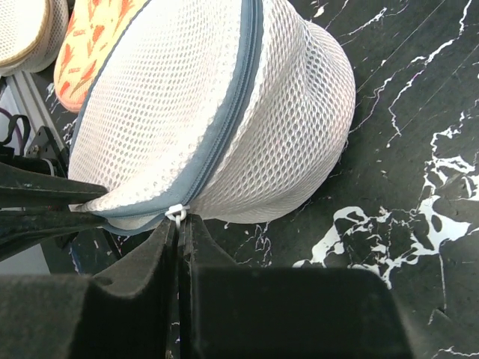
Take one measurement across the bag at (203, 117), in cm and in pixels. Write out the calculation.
Actual size ≈ 16.4 cm
Edge pixels: (78, 117), (352, 117)
Size in pixels = 352 - 78 = 274 px
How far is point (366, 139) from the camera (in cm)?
22.2
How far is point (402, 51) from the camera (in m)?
0.21
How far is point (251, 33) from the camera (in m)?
0.13
